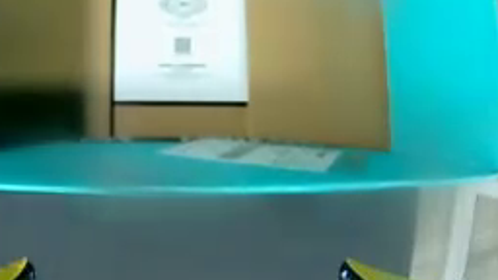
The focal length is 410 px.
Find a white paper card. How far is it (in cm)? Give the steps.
Pixel: (181, 53)
Edges: (115, 13), (244, 13)
Size in pixels = 244 − 115 = 129 px
Actual size ≈ 11.1 cm
Depth = focal length × actual size / size in pixels = 410 × 11.1 / 129 = 35.3 cm
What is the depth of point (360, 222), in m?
0.353
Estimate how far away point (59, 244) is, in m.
0.348
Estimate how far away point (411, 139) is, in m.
0.310
